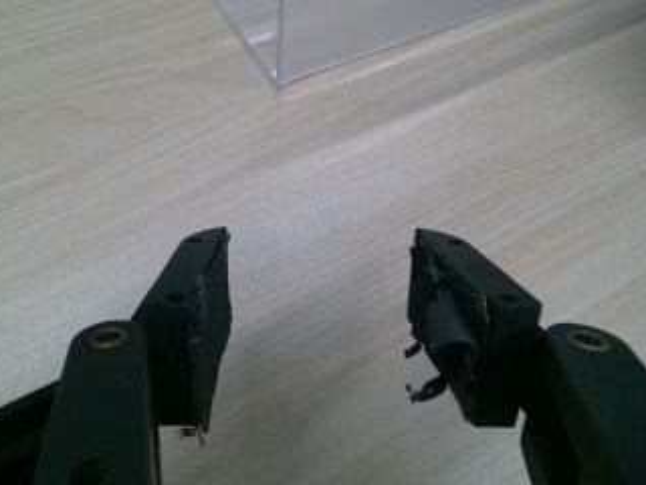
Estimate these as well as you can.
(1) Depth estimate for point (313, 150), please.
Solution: about 162 mm
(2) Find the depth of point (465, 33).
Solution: about 201 mm
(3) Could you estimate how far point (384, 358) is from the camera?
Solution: about 129 mm
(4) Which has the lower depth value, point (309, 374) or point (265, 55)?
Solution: point (309, 374)
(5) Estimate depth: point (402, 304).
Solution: about 138 mm
